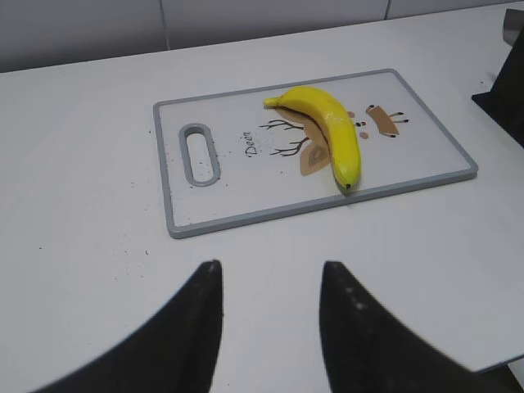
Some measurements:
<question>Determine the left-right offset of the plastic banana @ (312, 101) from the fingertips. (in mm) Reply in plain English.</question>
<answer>Maybe 54 mm right.</answer>
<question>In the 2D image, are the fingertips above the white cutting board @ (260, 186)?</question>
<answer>No.</answer>
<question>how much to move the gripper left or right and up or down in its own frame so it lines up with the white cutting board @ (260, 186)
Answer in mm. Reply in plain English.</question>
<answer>Shift 8 mm left and 84 mm down.</answer>
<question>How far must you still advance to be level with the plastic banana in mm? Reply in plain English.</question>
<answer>Around 401 mm to go.</answer>
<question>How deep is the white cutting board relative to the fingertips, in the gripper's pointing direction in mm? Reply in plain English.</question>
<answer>It's 314 mm.</answer>
